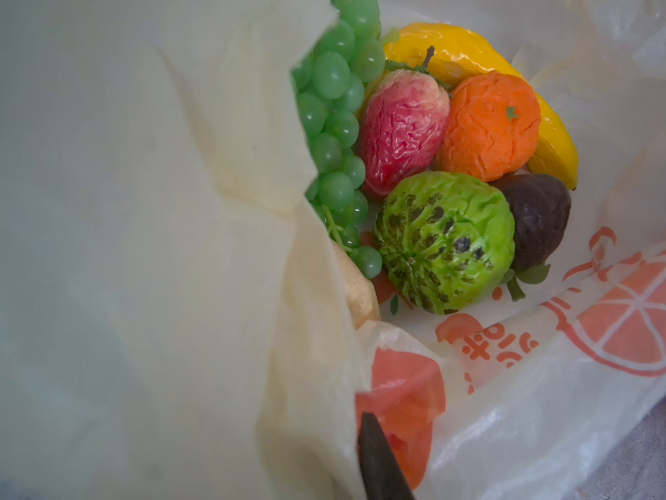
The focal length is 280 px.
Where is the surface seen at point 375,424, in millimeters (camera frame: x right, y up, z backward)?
(12, -46, -76)

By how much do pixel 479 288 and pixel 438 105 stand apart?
0.095 meters

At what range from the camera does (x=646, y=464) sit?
0.670ft

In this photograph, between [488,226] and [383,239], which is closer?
[488,226]

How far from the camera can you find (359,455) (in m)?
0.071

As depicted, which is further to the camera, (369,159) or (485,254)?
(369,159)

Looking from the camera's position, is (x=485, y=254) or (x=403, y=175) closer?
(x=485, y=254)

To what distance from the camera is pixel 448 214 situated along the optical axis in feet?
0.442

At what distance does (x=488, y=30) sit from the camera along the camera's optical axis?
9.20 inches

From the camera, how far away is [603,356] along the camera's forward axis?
0.098m

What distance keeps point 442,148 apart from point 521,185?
0.048 m

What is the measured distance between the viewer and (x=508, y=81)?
16.0 centimetres

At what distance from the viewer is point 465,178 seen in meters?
0.143

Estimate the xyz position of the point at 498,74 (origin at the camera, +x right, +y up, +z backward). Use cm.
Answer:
(9.7, 9.5, -16.3)

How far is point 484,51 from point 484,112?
0.050 metres

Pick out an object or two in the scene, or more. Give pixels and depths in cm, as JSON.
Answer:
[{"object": "banana", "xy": [453, 52], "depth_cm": 17.4}, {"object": "green netted fruit", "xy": [443, 242], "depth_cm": 13.5}, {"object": "dark brown fruit", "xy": [539, 221], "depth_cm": 14.8}]

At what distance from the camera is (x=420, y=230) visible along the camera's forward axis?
0.460 feet

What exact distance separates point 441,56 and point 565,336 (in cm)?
16.1
